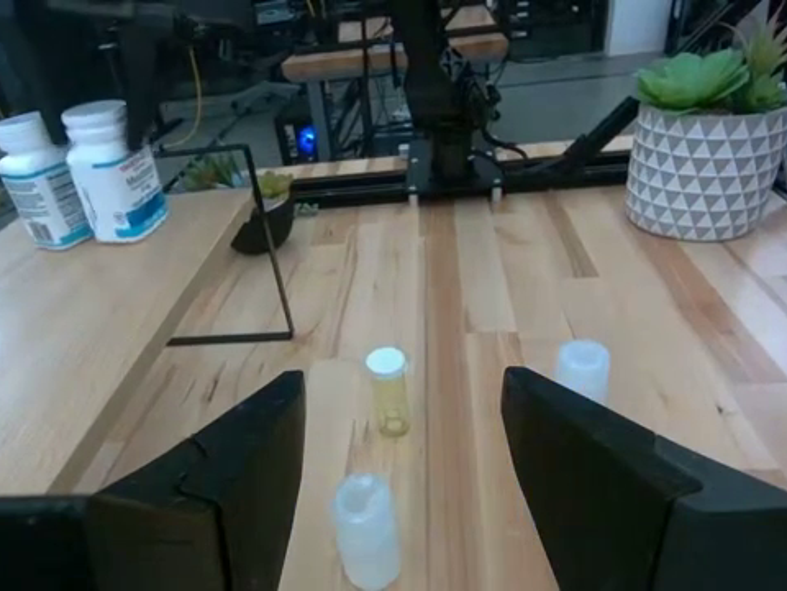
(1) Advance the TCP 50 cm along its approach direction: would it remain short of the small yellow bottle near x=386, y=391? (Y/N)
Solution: N.
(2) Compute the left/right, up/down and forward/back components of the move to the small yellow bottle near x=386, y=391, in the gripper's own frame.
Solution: 1.0 cm to the right, 12.0 cm down, 21.4 cm forward.
